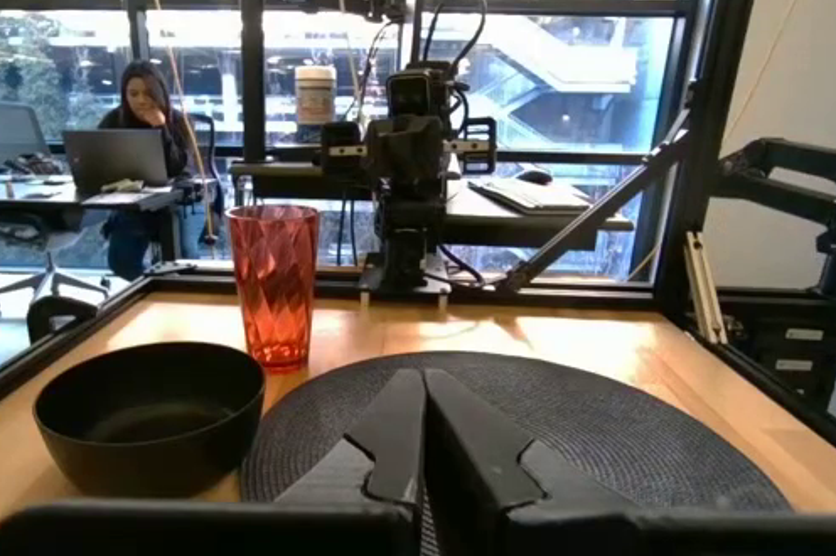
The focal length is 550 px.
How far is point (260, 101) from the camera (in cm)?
106.6
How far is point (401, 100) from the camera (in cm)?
58.8
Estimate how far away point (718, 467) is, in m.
0.407
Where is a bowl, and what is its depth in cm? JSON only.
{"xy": [147, 413], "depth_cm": 46.6}
